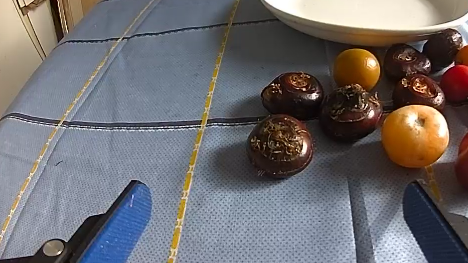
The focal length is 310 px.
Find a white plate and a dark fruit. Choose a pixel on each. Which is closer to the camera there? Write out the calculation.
White plate: at (351, 0), depth ≈ 37.0 cm
Dark fruit: at (279, 144), depth ≈ 18.3 cm
Compare the depths: 18.3 < 37.0
Closer: dark fruit
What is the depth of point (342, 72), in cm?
22.9
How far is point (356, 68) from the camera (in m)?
0.22
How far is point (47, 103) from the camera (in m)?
0.28
